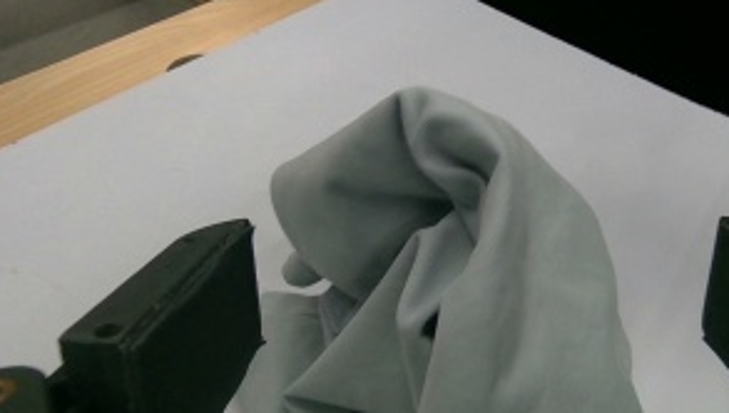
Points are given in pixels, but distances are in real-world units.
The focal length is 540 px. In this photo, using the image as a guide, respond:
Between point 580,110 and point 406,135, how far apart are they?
12.46 inches

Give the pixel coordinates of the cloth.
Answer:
[493,289]

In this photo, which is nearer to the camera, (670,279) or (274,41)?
(670,279)

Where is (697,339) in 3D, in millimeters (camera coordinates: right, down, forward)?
(191, 76, 288)

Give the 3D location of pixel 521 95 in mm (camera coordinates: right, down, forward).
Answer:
(131, -92, 437)

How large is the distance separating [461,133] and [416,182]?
1.23 inches

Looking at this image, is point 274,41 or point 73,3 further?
point 73,3

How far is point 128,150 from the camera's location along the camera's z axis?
0.373 m

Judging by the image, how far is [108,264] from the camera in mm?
314

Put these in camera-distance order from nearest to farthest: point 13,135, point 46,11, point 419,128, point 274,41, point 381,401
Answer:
point 419,128
point 381,401
point 13,135
point 274,41
point 46,11

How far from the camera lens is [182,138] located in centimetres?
38.5

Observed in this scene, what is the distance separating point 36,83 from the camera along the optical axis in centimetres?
44.7

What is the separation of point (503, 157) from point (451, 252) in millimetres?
34

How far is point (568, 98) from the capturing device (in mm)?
438

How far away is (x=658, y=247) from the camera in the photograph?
1.092 ft

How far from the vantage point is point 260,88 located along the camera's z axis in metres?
0.427

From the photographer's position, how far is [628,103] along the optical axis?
43.6cm

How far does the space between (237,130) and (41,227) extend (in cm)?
13.2
